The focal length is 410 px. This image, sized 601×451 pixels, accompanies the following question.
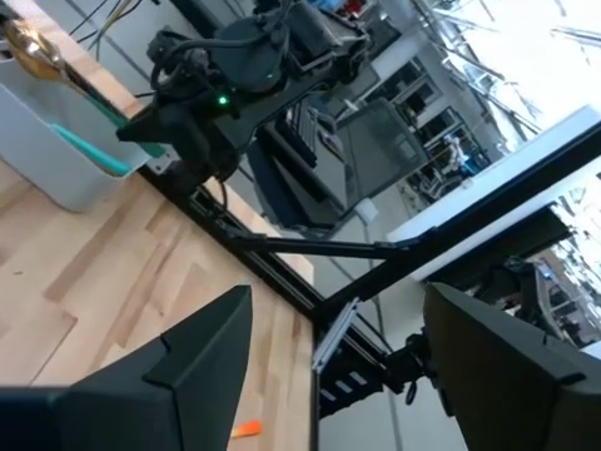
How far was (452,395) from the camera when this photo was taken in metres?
0.092

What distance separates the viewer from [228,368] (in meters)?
0.083

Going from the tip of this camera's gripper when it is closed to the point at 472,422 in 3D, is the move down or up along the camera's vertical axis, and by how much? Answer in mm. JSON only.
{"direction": "down", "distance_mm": 21}

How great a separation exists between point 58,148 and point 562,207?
15.414ft

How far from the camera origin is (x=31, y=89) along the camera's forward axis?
1.774ft

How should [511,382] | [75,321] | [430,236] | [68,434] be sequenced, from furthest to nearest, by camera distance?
[430,236], [75,321], [511,382], [68,434]

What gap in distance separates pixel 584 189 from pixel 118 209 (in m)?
4.817

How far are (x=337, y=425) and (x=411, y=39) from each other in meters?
4.435

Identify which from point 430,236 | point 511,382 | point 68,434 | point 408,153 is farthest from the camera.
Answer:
point 408,153

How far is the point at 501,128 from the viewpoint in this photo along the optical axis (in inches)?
191.30

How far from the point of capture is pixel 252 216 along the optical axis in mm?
839

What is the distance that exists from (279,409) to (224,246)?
0.920 ft

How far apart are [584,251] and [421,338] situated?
168.78 inches

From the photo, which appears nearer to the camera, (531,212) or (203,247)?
(203,247)

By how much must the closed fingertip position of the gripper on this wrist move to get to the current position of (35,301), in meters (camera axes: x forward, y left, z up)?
(0.287, 0.272, -0.054)

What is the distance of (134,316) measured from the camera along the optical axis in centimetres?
47.7

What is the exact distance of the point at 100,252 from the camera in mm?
494

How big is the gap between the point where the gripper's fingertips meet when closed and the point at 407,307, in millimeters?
3984

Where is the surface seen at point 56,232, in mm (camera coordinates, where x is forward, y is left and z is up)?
(461, 277, -8)

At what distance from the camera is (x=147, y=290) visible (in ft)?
1.692

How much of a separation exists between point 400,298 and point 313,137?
2.903m

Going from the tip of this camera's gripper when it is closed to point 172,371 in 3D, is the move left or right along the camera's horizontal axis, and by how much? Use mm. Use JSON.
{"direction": "left", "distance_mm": 31}

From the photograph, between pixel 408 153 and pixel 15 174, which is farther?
pixel 408 153

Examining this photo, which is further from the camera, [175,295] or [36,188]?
[175,295]

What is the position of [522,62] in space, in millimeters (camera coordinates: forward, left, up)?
(4674, -2587, 1902)

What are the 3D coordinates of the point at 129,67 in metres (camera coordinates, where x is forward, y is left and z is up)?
(2.586, 1.089, 1.009)

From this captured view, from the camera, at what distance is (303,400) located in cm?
62.9
